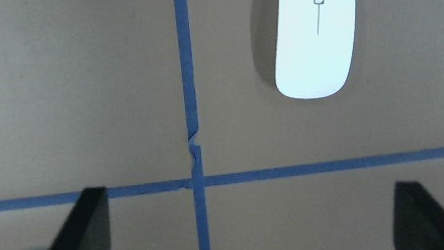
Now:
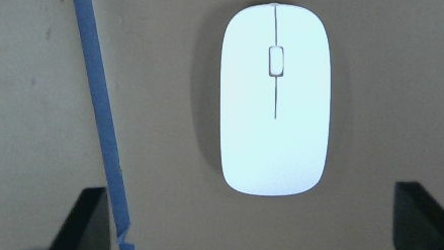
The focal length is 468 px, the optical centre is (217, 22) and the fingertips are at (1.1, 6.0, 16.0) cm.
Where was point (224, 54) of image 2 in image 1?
out of view
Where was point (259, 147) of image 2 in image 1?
[304, 57]
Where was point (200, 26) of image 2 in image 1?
out of view
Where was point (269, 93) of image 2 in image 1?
[313, 16]
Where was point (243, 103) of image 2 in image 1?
[295, 24]
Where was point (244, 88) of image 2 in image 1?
[296, 12]
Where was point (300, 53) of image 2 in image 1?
out of view
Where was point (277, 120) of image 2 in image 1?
[318, 37]
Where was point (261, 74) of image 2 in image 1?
[308, 2]
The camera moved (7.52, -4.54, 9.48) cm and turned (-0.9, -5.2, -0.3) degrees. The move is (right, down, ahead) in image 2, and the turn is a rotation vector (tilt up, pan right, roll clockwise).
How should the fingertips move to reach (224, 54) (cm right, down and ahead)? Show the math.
In image 1: out of view, so can't triangulate
Depth ≈ 24.2 cm
Right of the camera = (x − centre x) × depth ÷ focal length = (224 − 217) × 24.2 ÷ 468 = 0.4 cm
Down from the camera = (y − centre y) × depth ÷ focal length = (54 − 22) × 24.2 ÷ 468 = 1.7 cm
From the fingertips = (right, down, depth) − fingertips = (0.4, 1.7, 24.2) − (1.1, 6.0, 16.0) = (-0.7, -4.3, 8.2) cm
If I closed now, would that point be between the fingertips? no
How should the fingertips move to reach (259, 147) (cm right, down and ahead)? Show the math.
In image 1: (304, 57)
Lens distortion: small
Corrected for the turn = (304, 57) rotated by (0.9, 5.2, 0.3) degrees = (349, 51)
Shift in y = 51 − 147 = -96 px
Pixels from centre = 51 − 22 = 29 px
Depth = (focal length × move down − pixels from centre × move ahead) ÷ shift = (468 × (-4.54) − 29 × 9.48) ÷ (-96) = (-2124.72 − 274.92) ÷ (-96) = -2399.64 ÷ (-96) = 25.0 cm
Right of the camera = (x − centre x) × depth ÷ focal length = (259 − 217) × 25.0 ÷ 468 = 2.2 cm
Down from the camera = (y − centre y) × depth ÷ focal length = (147 − 22) × 25.0 ÷ 468 = 6.7 cm
From the fingertips = (right, down, depth) − fingertips = (2.2, 6.7, 25.0) − (1.1, 6.0, 16.0) = (1.1, 0.7, 9.0) cm
If I closed now, would that point be between the fingertips? no
